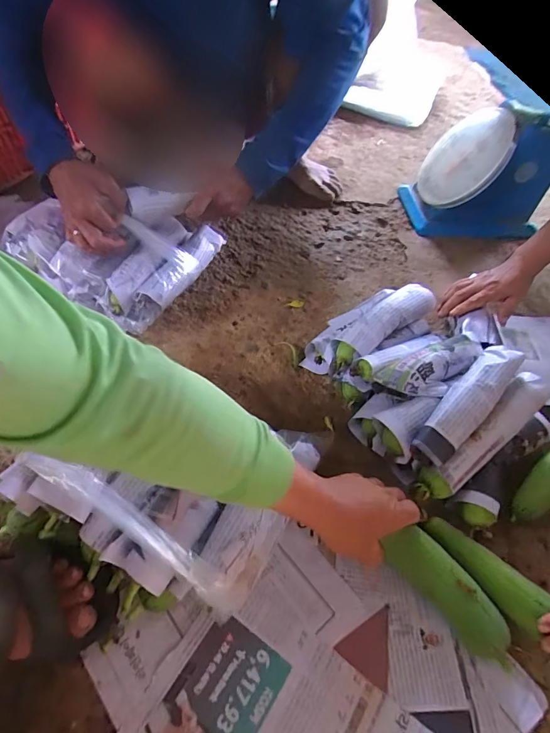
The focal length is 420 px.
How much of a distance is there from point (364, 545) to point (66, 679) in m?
0.35

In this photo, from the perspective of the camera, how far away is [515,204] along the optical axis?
0.88 meters

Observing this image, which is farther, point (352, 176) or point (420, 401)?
point (352, 176)

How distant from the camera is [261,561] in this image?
1.579ft

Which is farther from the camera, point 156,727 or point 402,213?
point 402,213

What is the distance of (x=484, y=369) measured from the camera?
1.795 feet

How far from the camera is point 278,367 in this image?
0.69 metres

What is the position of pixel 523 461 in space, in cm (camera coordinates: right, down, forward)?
(35.4, 13.5, 59.3)

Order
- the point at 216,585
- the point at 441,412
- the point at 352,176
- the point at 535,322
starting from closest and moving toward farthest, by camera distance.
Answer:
the point at 216,585 → the point at 441,412 → the point at 535,322 → the point at 352,176

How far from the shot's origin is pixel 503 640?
0.43 meters

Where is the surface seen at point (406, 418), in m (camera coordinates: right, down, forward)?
(0.172, 0.069, 0.547)

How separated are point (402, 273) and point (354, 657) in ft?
2.16

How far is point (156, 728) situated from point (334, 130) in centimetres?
134.0

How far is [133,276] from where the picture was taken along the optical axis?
0.68 m

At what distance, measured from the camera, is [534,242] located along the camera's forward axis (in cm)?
68.8

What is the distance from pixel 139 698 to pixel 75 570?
14.8 centimetres

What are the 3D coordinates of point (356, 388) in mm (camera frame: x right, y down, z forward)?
(121, 33, 622)

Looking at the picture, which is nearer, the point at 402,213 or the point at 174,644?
the point at 174,644

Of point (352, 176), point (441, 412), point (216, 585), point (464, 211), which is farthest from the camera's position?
point (352, 176)

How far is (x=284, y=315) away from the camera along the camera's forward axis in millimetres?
769

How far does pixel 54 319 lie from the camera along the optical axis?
243 millimetres

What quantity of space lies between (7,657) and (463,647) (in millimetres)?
480

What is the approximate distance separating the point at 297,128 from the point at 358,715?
80.2 centimetres
